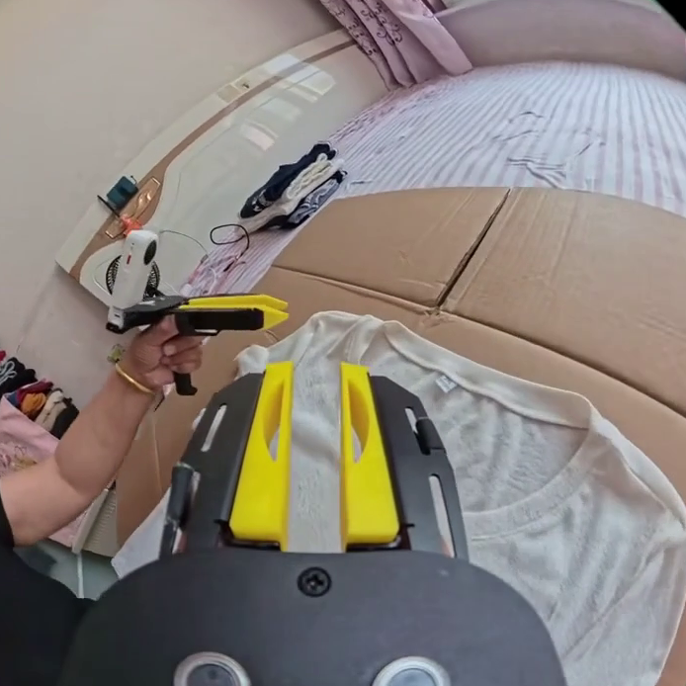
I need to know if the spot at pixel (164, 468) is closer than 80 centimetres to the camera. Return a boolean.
True
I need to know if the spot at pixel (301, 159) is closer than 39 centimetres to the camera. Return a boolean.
False
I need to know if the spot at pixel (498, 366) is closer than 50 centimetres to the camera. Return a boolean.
True
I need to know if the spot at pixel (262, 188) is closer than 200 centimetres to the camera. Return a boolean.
True
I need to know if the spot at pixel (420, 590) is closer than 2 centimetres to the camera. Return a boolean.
False
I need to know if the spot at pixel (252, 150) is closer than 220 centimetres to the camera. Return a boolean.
True
